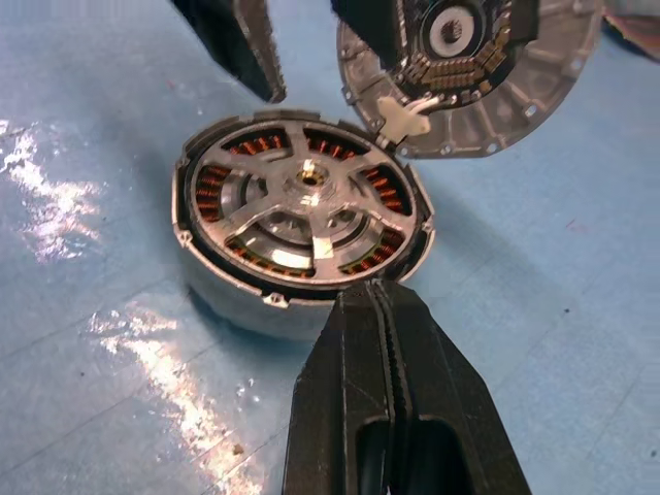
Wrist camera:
How far away does the spoked rotor located at (x=306, y=201) sit from the point where this was shot in cm?
~14.3 centimetres

How far is pixel (x=137, y=329) from where the picture was taken in cm?
~14.4 centimetres

What's the distance between pixel (x=137, y=329) and the spoked rotor located at (x=306, y=201) in cm?
~7.6 centimetres

